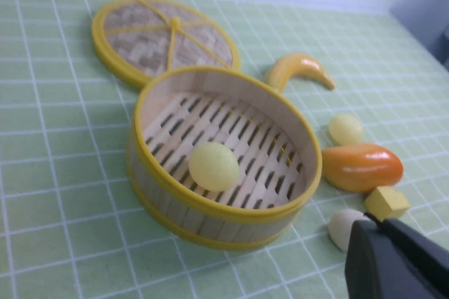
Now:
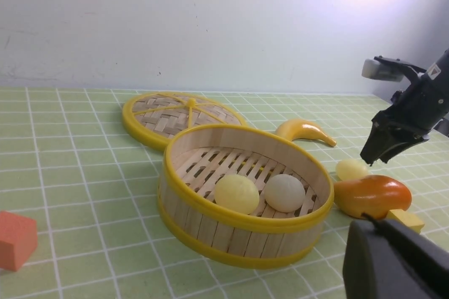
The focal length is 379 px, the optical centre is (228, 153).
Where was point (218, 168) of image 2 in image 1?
[197, 123]
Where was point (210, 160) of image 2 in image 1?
[190, 110]
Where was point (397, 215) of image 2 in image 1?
[384, 194]
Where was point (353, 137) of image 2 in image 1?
[355, 77]
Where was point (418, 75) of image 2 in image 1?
moved
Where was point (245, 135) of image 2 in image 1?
[235, 81]
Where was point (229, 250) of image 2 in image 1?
[200, 233]
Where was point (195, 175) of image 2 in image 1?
[170, 131]
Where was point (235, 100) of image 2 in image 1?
[231, 13]
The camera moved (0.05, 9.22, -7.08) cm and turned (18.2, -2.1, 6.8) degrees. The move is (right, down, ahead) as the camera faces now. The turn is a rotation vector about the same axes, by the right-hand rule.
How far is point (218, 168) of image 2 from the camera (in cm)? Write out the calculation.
In image 1: (197, 123)
Lens distortion: small
Without the rotation = (197, 123) rotated by (-18.2, 2.1, -6.8) degrees = (214, 248)
Disparity in y = 248 - 168 = 80 px
Pixels from centre = 248 - 153 = 95 px
Depth = (focal length * move down - pixels from centre * move ahead) / disparity = (379 * 9.22 - 95 * (-7.08)) / 80 = (3494.38 - (-672.6)) / 80 = 4166.98 / 80 = 52.1 cm
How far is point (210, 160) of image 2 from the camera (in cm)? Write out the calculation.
In image 1: (190, 110)
Lens distortion: small
Without the rotation = (190, 110) rotated by (-18.2, 2.1, -6.8) degrees = (206, 235)
Disparity in y = 235 - 160 = 75 px
Pixels from centre = 235 - 153 = 82 px
Depth = (focal length * move down - pixels from centre * move ahead) / disparity = (379 * 9.22 - 82 * (-7.08)) / 75 = (3494.38 - (-580.56)) / 75 = 4074.94 / 75 = 54.3 cm
